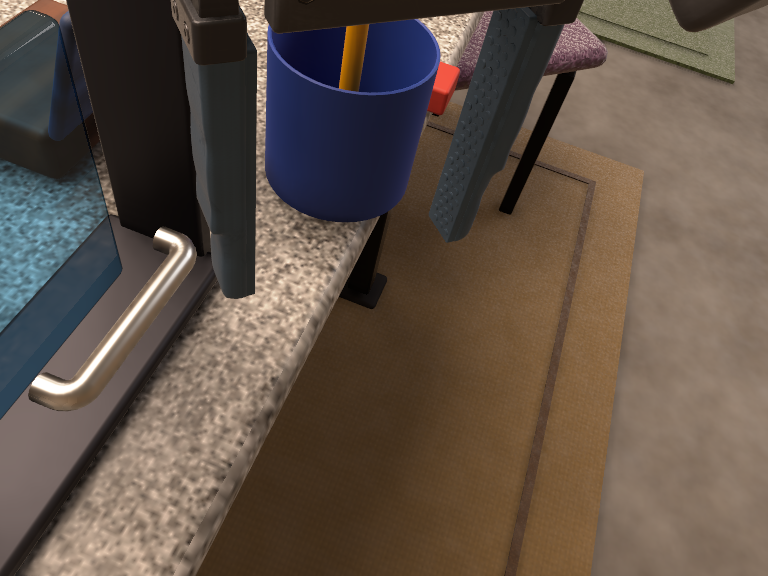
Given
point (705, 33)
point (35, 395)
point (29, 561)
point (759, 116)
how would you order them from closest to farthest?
point (35, 395) < point (29, 561) < point (759, 116) < point (705, 33)

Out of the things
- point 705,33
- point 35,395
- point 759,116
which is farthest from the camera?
point 705,33

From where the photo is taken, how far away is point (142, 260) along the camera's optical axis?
467 millimetres

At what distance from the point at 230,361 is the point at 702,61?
2380 mm

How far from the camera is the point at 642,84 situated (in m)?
2.158

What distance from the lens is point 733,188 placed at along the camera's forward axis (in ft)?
6.219

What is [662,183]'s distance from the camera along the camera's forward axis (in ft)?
6.085

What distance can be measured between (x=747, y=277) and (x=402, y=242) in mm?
927

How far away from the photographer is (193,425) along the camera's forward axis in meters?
0.414

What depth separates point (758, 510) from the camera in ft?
4.190

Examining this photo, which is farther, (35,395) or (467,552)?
(467,552)

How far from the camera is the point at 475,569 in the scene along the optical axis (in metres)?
1.100

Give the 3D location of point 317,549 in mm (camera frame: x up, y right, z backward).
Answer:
(-441, -112, -1077)

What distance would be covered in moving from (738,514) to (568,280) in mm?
597

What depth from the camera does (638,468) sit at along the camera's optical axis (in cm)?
128.9

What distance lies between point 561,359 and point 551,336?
0.060 meters

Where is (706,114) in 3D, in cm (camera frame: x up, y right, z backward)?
(57.4, 106.7, -211.2)

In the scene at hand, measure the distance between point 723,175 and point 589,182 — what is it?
0.488 m

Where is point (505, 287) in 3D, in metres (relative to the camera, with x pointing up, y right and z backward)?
(0.001, 0.284, -1.493)

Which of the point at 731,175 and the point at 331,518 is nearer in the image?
the point at 331,518

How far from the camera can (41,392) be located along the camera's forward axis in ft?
0.923

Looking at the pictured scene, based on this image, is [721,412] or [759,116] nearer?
[721,412]

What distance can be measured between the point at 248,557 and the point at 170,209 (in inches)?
31.06
